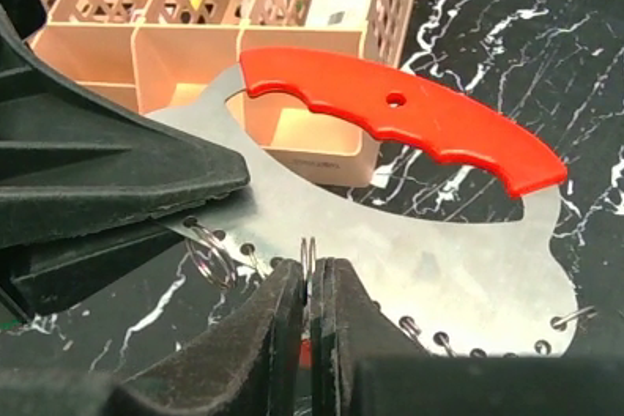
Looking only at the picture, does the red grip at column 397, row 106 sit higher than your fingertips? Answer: Yes
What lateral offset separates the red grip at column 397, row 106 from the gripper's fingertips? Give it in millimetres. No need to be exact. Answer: Right by 28 mm
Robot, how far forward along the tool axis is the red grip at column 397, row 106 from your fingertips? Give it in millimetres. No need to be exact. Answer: Approximately 74 mm
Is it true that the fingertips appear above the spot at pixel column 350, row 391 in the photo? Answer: Yes
